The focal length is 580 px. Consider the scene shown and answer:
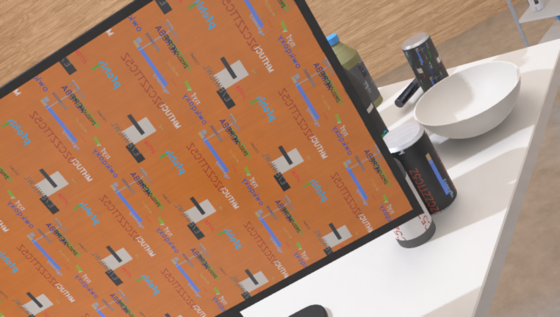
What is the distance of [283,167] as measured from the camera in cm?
61.1

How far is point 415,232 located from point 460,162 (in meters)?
0.178

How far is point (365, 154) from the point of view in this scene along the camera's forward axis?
0.612 m

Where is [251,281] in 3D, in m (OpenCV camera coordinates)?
(-0.032, 0.140, 0.665)

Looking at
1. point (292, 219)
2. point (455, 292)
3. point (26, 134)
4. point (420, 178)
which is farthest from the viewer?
point (420, 178)

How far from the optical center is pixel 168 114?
0.578 meters

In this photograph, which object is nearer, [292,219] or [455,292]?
[292,219]

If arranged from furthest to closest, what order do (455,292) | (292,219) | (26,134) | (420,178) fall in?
(420,178)
(455,292)
(292,219)
(26,134)

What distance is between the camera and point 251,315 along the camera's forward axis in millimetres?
861

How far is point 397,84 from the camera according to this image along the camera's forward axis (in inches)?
49.61

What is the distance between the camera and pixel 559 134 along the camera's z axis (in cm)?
225.0

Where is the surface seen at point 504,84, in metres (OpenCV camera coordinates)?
(0.369, -0.122, 0.957)

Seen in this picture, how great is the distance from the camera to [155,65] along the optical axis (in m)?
0.558

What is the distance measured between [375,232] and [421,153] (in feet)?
0.576

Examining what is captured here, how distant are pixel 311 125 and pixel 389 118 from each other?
0.585m

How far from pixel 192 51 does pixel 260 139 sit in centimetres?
11.2

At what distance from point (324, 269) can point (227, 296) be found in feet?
0.737

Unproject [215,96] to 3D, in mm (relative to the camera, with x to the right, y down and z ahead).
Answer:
(-63, -61, 575)

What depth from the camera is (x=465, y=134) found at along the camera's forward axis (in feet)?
2.942

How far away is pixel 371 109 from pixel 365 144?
268 mm

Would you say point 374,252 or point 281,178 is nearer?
point 281,178

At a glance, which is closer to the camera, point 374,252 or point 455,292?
point 455,292

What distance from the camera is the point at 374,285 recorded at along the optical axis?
2.521 ft
